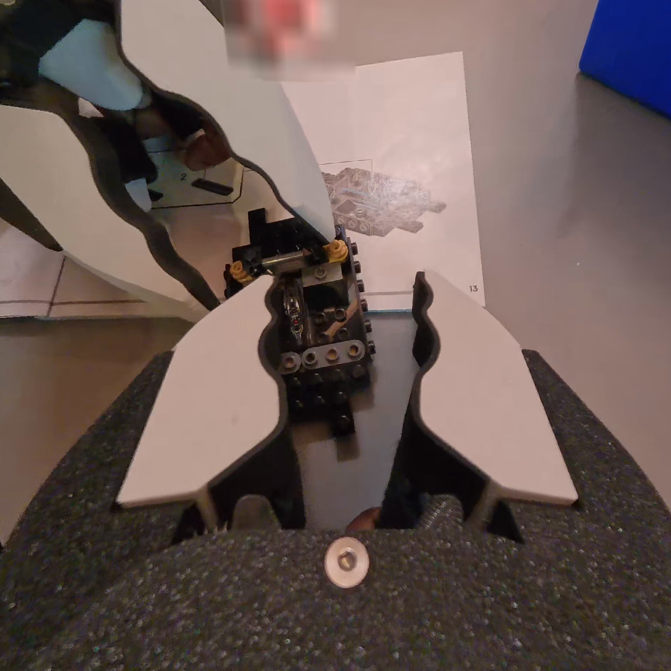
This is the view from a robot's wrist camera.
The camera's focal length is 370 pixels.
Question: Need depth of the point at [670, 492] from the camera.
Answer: 11.5 cm

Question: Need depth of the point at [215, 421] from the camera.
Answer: 7.7 cm

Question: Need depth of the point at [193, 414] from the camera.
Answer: 7.9 cm

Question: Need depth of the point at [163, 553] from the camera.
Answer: 5.4 cm

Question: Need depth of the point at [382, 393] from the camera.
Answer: 14.1 cm

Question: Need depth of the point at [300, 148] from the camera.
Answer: 11.8 cm

